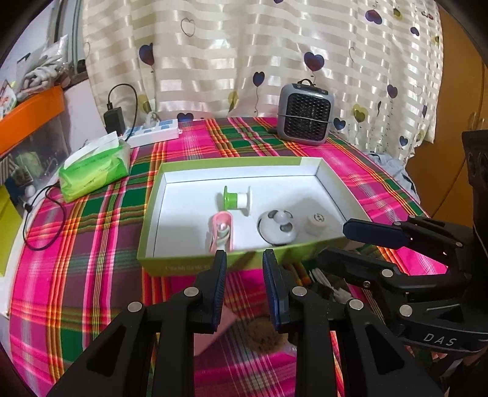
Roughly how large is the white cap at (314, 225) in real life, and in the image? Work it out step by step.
Physical span ~ 2.7 cm
Edge pixels: (311, 235), (320, 212)
Span in pixels = sqrt((320 - 311)**2 + (235 - 212)**2) = 25 px
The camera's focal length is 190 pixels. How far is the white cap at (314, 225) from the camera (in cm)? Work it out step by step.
Depth = focal length * physical span / span in pixels = 190 * 2.7 / 25 = 20.5 cm
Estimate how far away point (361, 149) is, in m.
0.65
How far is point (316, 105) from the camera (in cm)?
32.2
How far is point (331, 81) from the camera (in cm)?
43.5
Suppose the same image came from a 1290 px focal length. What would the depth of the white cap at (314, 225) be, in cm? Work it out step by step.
Depth = focal length * physical span / span in pixels = 1290 * 2.7 / 25 = 139.3 cm
